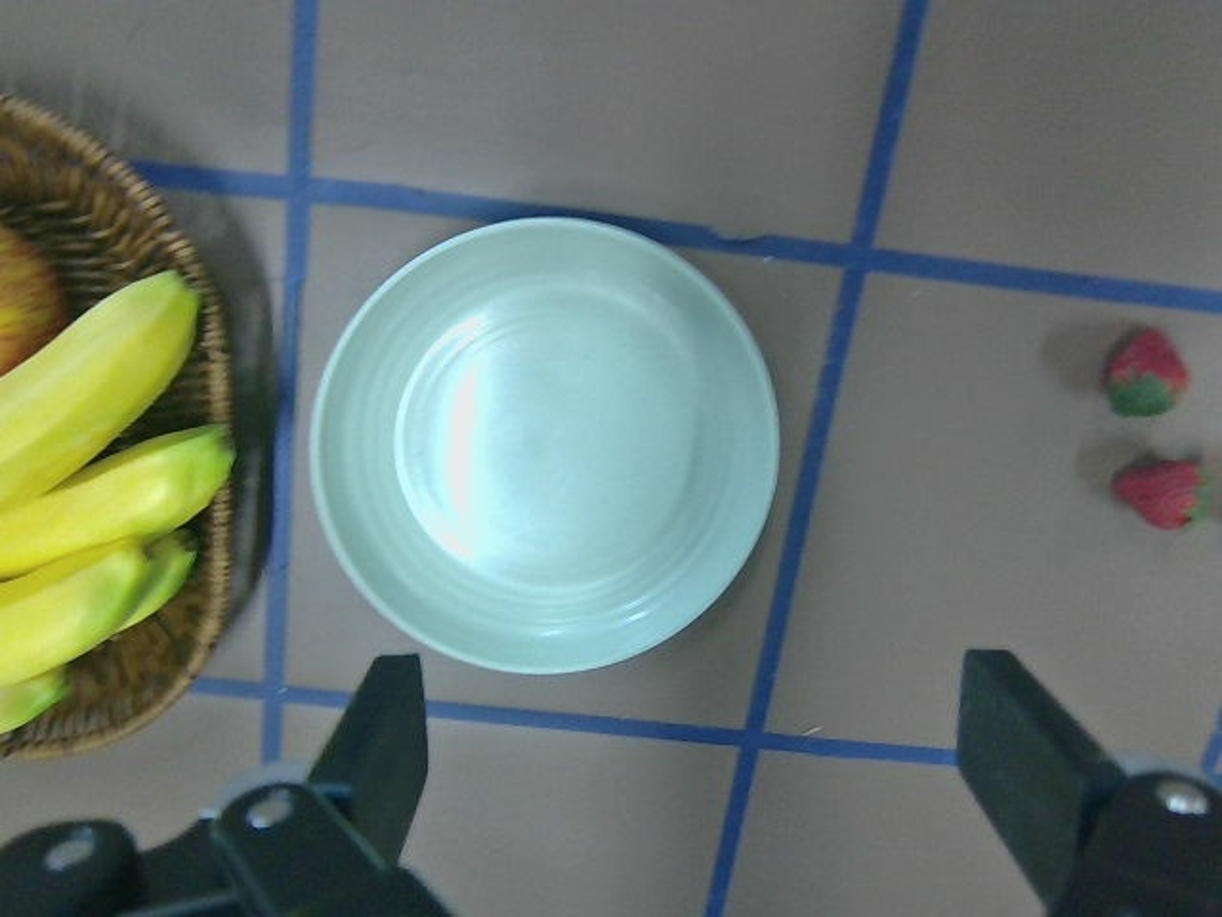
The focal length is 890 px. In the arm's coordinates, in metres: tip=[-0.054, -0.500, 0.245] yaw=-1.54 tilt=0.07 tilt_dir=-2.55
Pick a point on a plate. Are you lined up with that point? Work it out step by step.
Plate: at (545, 440)
Going straight down, the gripper lands at: (643, 400)
Error right in the picture ≈ -0.044 m
Error up in the picture ≈ -0.017 m
Picture right, in the arm's axes = (cos(yaw), sin(yaw)) = (cos(-1.54), sin(-1.54)) = (0.031, -1.000)
Picture up, in the arm's axes = (-sin(yaw), cos(yaw)) = (1.000, 0.031)
Move = error right · picture right + error up · picture up = -0.044 · (0.031, -1.000) + (-0.017) · (1.000, 0.031) = (-0.018, 0.043) m
Target = tip + move = (-0.054, -0.500) + (-0.018, 0.043) = (-0.072, -0.457) m
Length of the move = √((-0.018)² + 0.043²) = 0.047 m
Lined up (within 0.02 m)? 0.047 ≥ 0.02, so no
